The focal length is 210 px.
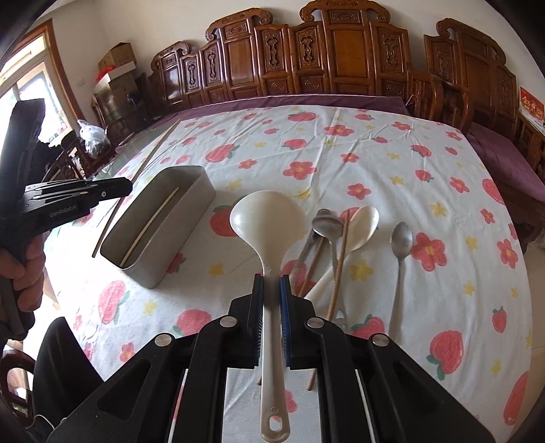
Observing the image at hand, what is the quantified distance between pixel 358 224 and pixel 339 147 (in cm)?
21.3

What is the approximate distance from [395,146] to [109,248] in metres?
0.57

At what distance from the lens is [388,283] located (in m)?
0.20

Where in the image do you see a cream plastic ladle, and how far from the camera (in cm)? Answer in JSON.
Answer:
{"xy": [267, 222], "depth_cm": 13.0}

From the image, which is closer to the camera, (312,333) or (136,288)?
(312,333)

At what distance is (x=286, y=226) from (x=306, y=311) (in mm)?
58

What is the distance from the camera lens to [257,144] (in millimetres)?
443

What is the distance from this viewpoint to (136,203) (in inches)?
12.36

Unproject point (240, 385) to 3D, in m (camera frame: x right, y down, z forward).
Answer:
(-0.030, 0.150, 0.161)

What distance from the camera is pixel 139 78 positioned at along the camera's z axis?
136.9cm

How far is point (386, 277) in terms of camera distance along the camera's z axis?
20.2 centimetres

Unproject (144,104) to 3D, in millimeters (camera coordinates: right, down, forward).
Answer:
(-1176, -1161, 1421)

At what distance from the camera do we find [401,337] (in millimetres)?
157

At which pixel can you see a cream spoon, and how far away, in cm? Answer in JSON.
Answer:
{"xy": [362, 223], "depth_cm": 23.7}

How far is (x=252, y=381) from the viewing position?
0.16 metres

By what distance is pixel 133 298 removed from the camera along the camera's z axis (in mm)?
246

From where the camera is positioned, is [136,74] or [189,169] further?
[136,74]

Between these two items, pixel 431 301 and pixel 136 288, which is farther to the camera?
pixel 136 288

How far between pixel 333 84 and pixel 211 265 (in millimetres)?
1201
